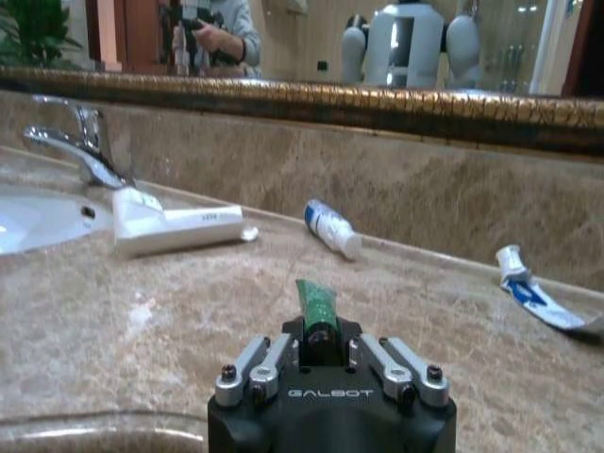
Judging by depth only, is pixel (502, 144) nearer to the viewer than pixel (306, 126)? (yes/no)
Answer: Yes.
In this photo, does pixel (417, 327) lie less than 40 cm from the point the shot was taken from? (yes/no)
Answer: Yes.
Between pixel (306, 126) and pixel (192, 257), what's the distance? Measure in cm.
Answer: 26
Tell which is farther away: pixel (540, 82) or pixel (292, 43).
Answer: pixel (292, 43)
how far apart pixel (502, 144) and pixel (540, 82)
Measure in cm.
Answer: 176
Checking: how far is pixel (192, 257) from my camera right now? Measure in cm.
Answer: 38
